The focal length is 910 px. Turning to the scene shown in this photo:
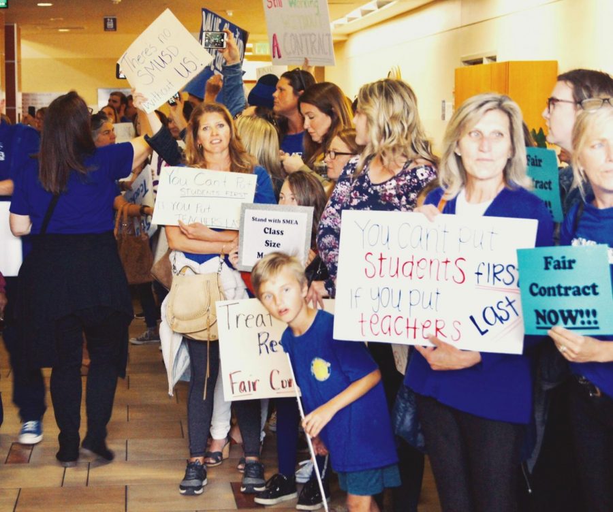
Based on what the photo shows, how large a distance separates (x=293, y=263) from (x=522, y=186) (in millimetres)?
837

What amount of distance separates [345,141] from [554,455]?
148 centimetres

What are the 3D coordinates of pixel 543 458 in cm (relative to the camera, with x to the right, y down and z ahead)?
(77, 66, 294)

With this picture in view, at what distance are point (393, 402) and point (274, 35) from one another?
320 cm

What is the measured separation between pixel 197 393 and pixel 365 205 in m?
1.22

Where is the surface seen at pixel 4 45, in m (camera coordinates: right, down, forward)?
(-5.56, -3.88, 16.66)

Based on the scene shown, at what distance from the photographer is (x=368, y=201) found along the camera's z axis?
312 centimetres

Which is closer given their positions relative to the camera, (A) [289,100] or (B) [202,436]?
(B) [202,436]

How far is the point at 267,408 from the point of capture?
4.09 meters

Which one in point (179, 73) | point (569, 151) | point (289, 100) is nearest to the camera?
point (569, 151)

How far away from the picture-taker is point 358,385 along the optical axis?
288cm

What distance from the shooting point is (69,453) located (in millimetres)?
4090

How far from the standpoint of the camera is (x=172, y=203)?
3.83 m

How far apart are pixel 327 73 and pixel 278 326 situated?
63.0 ft

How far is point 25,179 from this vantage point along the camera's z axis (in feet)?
12.6

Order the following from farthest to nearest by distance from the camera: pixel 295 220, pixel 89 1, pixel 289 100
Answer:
pixel 89 1, pixel 289 100, pixel 295 220

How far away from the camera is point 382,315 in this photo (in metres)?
2.58

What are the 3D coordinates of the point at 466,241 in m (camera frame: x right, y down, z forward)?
(0.44, -0.04, 2.47)

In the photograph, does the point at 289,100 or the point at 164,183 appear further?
the point at 289,100

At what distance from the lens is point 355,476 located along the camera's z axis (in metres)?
2.91

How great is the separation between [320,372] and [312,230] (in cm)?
92

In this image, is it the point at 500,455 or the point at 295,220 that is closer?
the point at 500,455

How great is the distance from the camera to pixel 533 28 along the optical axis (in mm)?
9438
